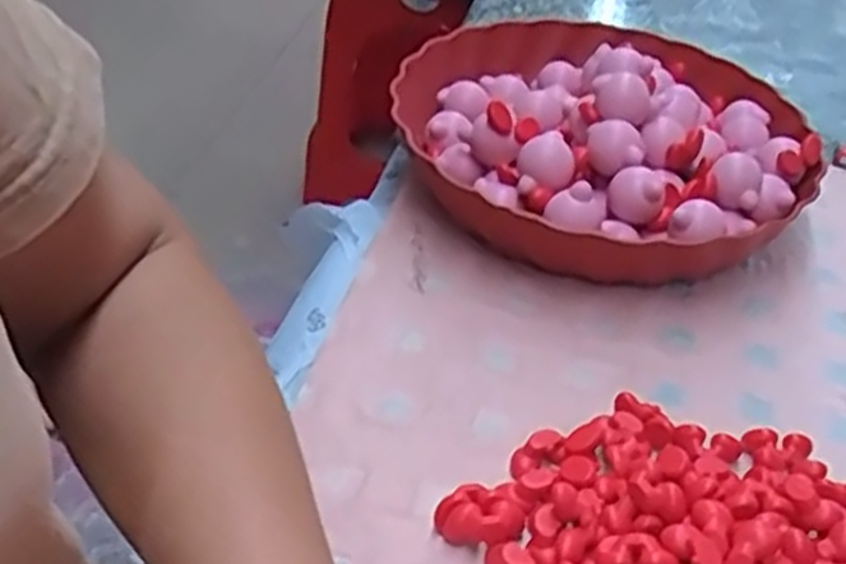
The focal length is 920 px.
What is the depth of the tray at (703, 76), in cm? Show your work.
Edges: (389, 96), (826, 174)
True size ≈ 25.9 cm
Size in pixels = √((826 - 389)² + (174 - 96)²) = 444 px
Distance = focal length · true size / size in pixels = 920 · 25.9 / 444 = 53.7 cm
